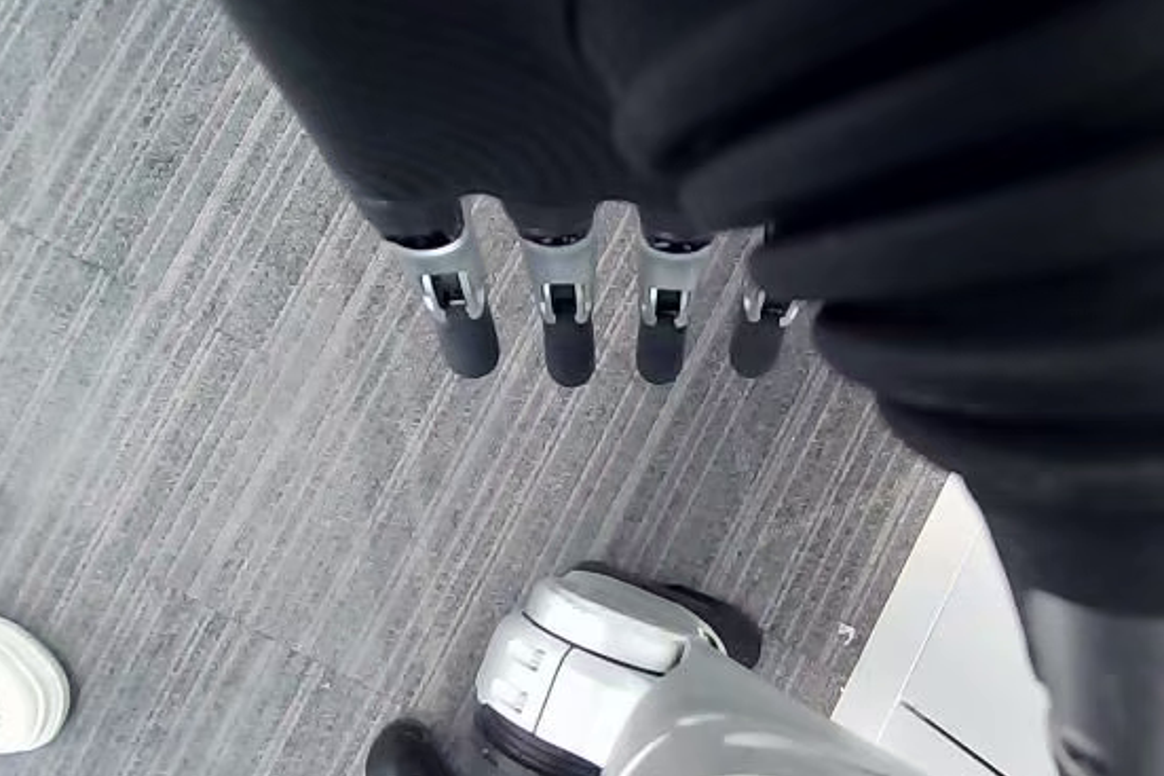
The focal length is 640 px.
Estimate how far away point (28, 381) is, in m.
0.535
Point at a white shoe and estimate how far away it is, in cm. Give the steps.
Position in the image: (13, 677)
Endpoints: (26, 631), (26, 751)
Apparent size = 751 − 631 = 120 px
True size ≈ 10.1 cm
Depth = focal length × true size ÷ apparent size = 640 × 10.1 ÷ 120 = 53.9 cm
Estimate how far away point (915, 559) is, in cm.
56.9
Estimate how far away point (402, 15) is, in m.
0.064
